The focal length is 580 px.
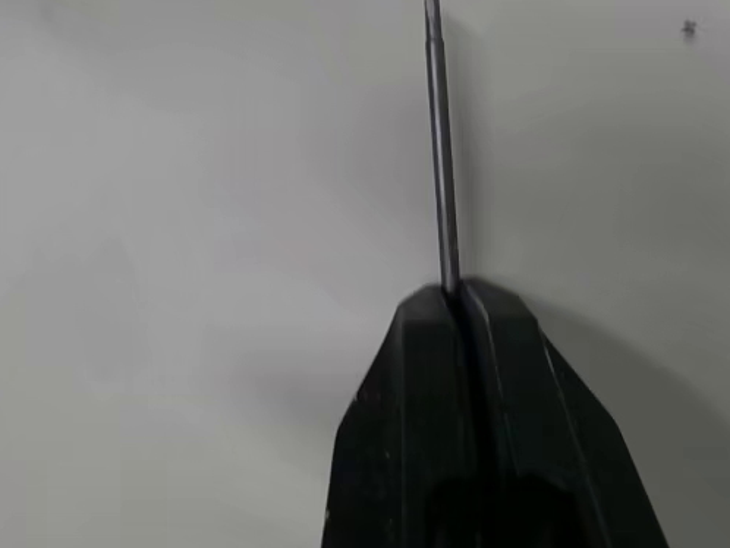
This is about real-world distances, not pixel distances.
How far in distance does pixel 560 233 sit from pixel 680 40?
3.8cm

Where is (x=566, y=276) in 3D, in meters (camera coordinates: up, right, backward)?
(0.000, 0.034, -0.097)

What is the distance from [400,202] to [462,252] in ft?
0.046

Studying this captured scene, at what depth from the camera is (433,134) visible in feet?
0.328

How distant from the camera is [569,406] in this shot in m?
0.067

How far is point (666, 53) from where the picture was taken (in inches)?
3.66

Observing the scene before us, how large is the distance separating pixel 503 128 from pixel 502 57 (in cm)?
1.2

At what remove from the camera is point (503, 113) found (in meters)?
0.098

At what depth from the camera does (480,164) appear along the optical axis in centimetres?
9.9

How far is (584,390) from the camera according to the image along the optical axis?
0.069 meters

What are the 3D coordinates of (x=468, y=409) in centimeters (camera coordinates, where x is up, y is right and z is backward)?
(-1.6, 1.2, -6.7)

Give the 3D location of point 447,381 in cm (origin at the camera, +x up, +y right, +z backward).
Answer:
(-1.3, 1.0, -6.9)

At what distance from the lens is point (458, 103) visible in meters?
0.100

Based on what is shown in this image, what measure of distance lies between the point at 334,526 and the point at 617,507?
0.094 ft

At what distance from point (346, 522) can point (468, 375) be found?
0.026m

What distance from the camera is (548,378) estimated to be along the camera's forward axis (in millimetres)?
69

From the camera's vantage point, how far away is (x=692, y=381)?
9.1cm
